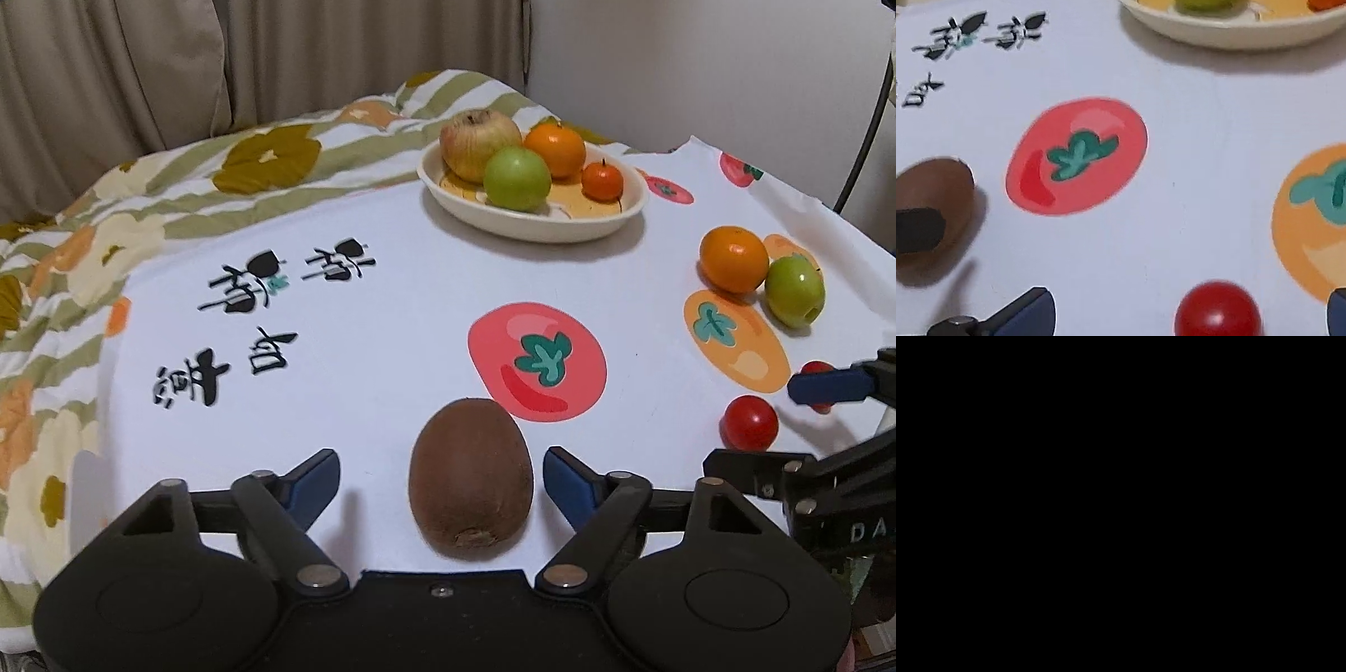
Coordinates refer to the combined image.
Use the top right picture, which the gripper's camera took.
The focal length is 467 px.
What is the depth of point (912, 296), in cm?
19.4
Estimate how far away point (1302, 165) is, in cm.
22.6
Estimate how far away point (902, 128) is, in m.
0.28
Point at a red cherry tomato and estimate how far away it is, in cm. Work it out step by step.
Position in the image: (1218, 327)
Edges: (1174, 327), (1262, 327)
Size in pixels = 1262 - 1174 = 88 px
True size ≈ 3.1 cm
Distance = focal length * true size / size in pixels = 467 * 3.1 / 88 = 16.5 cm
